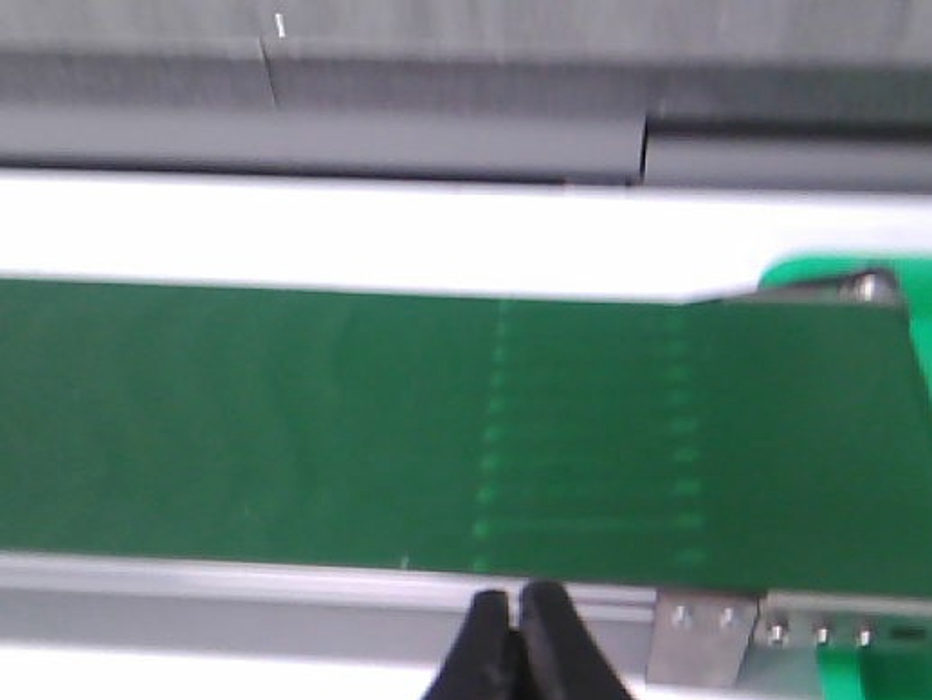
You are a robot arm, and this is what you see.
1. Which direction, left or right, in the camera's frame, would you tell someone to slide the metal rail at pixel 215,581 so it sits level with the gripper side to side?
Right
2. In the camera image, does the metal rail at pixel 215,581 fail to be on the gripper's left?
No
